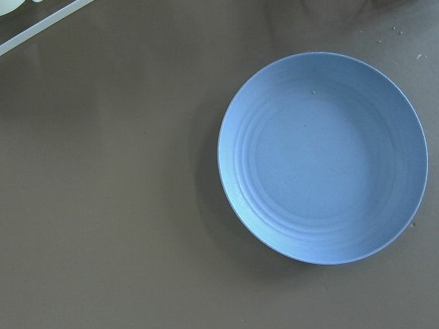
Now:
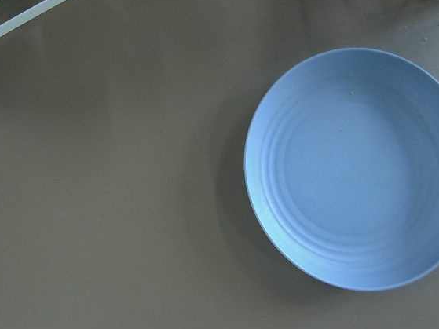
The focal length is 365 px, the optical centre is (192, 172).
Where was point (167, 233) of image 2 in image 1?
[154, 222]
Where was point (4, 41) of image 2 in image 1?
[4, 58]
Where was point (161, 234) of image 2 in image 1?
[148, 223]
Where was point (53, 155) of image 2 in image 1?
[51, 157]
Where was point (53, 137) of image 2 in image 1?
[50, 141]
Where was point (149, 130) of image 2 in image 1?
[135, 132]
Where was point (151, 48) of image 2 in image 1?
[134, 59]
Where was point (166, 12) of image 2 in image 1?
[146, 27]
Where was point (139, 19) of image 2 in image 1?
[122, 34]
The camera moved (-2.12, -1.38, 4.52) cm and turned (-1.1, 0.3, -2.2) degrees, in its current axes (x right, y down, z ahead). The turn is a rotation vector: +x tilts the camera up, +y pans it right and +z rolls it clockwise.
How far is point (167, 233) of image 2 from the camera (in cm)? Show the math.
Same point in image 1: (154, 222)
Lens distortion: small
With the camera's turn undone = (154, 222) rotated by (1.1, -0.3, 2.2) degrees = (150, 213)
Disparity in y = 213 - 233 = -20 px
Pixels from centre = 213 - 172 = 41 px
Depth = (focal length * move down - pixels from centre * move ahead) / disparity = (365 * (-1.38) - 41 * 4.52) / (-20) = (-503.7 - 185.32) / (-20) = -689.02 / (-20) = 34.5 cm
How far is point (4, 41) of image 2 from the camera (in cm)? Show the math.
Same point in image 1: (4, 58)
Lens distortion: small
With the camera's turn undone = (4, 58) rotated by (1.1, -0.3, 2.2) degrees = (5, 43)
Disparity in y = 43 - 41 = 2 px, too small to triangulate
Depth by eye: about 35.5 cm
